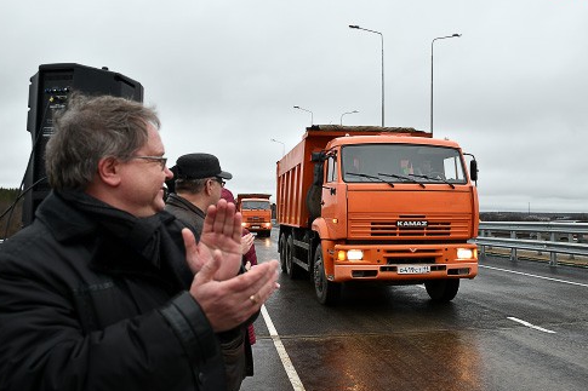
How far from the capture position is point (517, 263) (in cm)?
1666

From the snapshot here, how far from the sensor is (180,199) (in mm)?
3740

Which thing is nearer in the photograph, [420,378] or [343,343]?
[420,378]

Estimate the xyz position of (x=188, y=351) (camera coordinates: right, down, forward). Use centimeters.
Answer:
(-29, 42, 146)

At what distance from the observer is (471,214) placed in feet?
27.1

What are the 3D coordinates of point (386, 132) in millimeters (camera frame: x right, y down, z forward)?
(1824, -1249, 10440)

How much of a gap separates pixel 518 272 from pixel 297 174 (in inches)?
259

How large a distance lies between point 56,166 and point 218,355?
0.84 m

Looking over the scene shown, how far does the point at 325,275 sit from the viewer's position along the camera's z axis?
337 inches

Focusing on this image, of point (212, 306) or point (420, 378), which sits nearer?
point (212, 306)

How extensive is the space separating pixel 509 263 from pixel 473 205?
9.74 m

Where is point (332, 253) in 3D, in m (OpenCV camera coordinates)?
(0.60, 0.89, 8.15)

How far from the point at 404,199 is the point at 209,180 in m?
4.63

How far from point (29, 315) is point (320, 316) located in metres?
6.94

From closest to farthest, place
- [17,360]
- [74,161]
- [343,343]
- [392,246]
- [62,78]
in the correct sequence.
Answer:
[17,360] → [74,161] → [62,78] → [343,343] → [392,246]

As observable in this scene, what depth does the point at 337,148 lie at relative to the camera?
8.58 meters

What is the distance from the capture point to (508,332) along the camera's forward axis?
22.4 feet

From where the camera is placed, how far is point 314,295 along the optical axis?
400 inches

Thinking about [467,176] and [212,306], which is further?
[467,176]

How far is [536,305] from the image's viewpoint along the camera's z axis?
8.69 meters

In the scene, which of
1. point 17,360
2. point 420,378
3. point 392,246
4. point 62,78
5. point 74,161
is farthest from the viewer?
point 392,246

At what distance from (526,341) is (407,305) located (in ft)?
9.47

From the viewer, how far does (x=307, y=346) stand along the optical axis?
6.27 m
